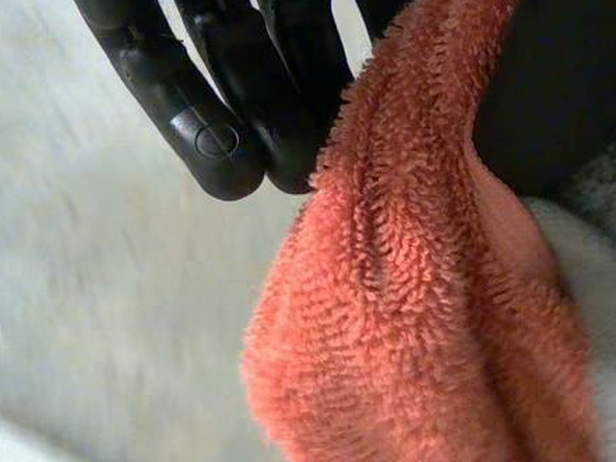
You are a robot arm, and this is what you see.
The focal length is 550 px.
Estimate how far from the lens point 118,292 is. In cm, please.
~58.6 centimeters

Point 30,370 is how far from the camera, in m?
~0.604 meters

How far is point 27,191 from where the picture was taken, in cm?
~63.9 centimeters

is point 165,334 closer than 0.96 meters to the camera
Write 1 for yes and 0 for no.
1

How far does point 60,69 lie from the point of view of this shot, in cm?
~65.1 centimeters

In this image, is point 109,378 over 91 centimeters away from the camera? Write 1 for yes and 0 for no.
0

